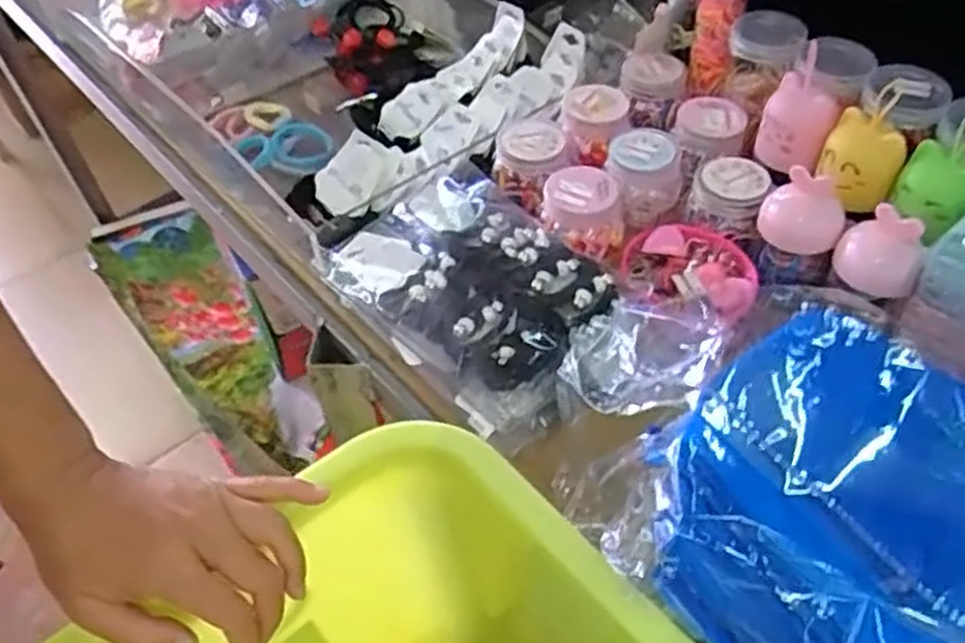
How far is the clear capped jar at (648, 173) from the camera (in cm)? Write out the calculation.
Edges: (643, 128), (643, 229)
True size ≈ 7.7 cm
Size in pixels = 229 - 128 = 101 px
Focal length ≈ 770 px
Distance from the camera = focal length × true size / size in pixels = 770 × 7.7 / 101 = 58.7 cm
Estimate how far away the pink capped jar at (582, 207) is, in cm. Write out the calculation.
Edges: (588, 166), (588, 256)
True size ≈ 6.5 cm
Size in pixels = 256 - 166 = 90 px
Distance from the camera = focal length × true size / size in pixels = 770 × 6.5 / 90 = 55.6 cm
